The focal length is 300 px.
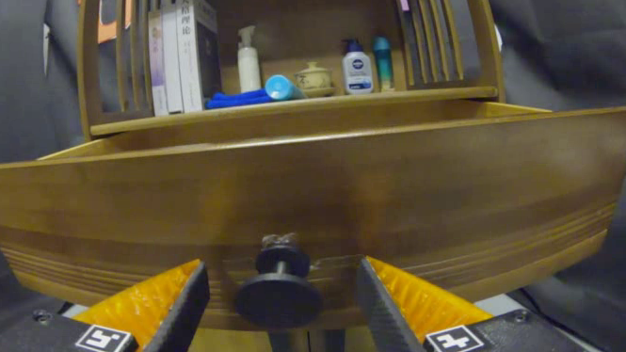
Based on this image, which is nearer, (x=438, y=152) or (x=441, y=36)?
(x=438, y=152)

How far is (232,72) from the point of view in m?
0.63

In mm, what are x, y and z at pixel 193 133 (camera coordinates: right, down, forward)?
(-137, -55, 327)

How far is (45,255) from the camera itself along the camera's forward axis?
15.1cm

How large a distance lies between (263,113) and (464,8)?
1.00 metres

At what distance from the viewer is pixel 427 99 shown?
1.048 feet

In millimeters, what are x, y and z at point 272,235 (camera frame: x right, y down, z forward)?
(-19, 34, 147)

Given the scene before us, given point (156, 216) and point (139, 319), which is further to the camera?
point (156, 216)

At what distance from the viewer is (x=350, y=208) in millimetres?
144

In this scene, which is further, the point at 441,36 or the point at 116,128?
the point at 441,36

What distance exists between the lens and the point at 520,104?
2.651 ft

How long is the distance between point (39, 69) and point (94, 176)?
1231mm

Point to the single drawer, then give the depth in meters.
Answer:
(298, 198), 0.140 meters

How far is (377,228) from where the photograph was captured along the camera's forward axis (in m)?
0.15

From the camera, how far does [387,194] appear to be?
14.3 centimetres

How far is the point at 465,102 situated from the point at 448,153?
0.24 metres

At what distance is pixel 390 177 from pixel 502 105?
0.24 meters

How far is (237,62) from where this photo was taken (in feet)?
2.05

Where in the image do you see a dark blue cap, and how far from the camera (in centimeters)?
[351,46], 59.5 centimeters
